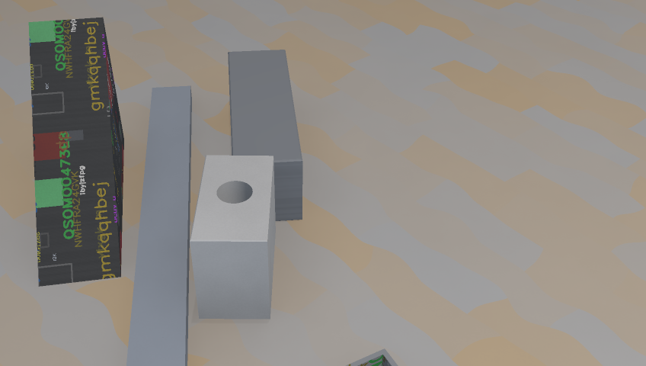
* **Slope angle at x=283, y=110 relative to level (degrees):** 0
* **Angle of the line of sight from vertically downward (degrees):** 52
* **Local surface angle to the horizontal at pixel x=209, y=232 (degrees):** 0
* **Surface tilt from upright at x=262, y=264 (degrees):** 0
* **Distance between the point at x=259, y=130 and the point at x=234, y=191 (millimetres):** 57
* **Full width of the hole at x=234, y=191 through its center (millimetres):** 17
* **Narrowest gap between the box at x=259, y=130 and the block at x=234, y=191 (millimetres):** 5
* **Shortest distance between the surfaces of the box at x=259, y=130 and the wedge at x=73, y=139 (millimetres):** 61
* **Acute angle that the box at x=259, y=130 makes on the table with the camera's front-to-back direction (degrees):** 7
